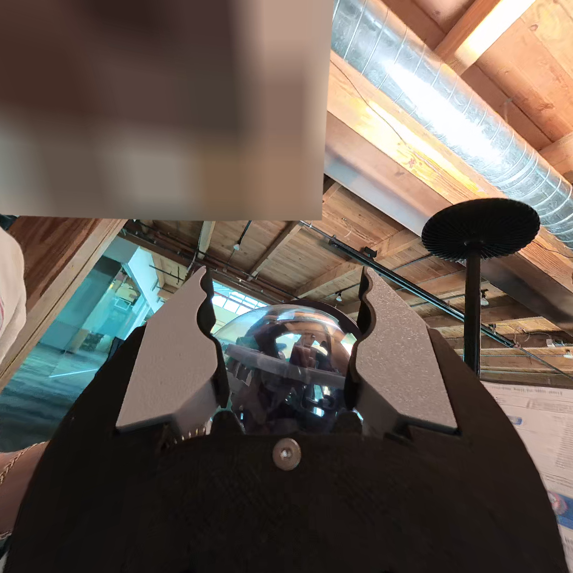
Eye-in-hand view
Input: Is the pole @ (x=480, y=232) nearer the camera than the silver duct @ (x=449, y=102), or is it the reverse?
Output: The pole.
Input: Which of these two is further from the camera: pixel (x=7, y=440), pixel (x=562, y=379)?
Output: Pixel (x=562, y=379).
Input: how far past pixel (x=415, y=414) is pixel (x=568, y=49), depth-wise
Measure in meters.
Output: 1.46 meters.
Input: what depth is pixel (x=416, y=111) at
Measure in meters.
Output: 1.38 meters.
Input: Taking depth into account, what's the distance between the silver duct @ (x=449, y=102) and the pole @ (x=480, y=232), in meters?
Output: 0.82 meters.
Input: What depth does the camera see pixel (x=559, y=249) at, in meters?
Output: 2.18 meters.
